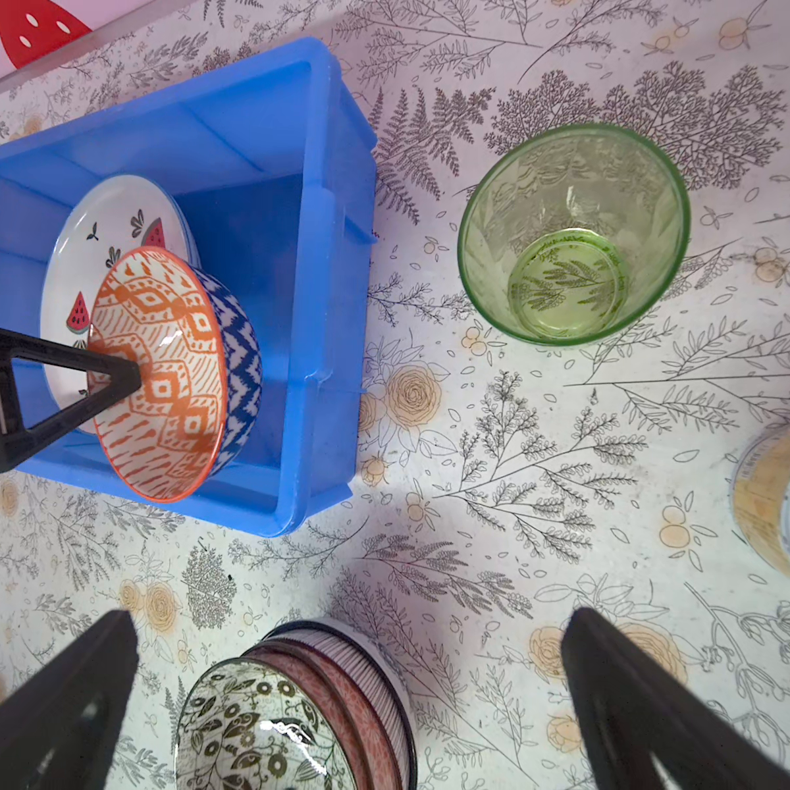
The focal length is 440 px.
**Suppose the empty green tumbler at (572, 232) and a cup placed at the exact middle of the image trade positions. Which way does the empty green tumbler at (572, 232) travel, left or right?**
left

**If the gripper needs to retreat from the empty green tumbler at (572, 232), does it go left or right from the camera's viewpoint?**
left

